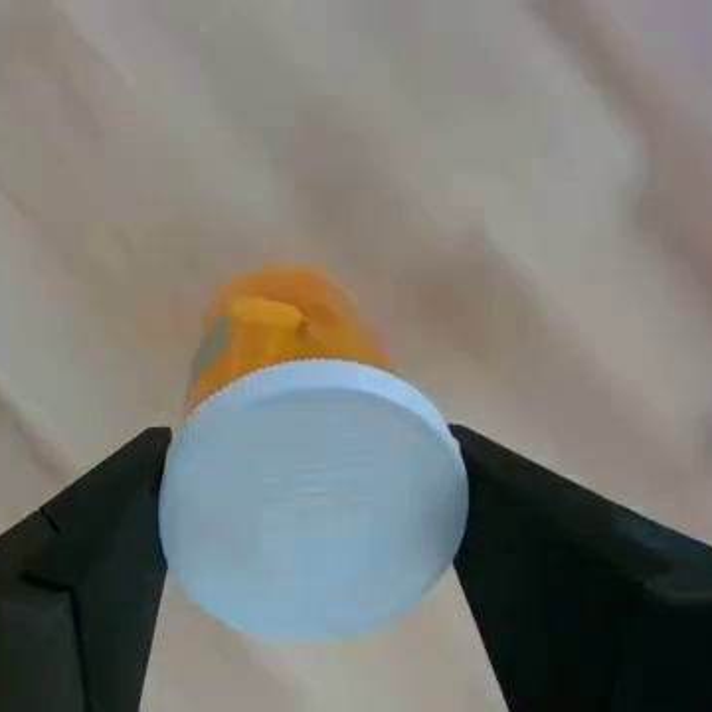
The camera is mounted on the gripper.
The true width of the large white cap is 4 centimetres.
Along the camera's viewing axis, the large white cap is 8 centimetres out.
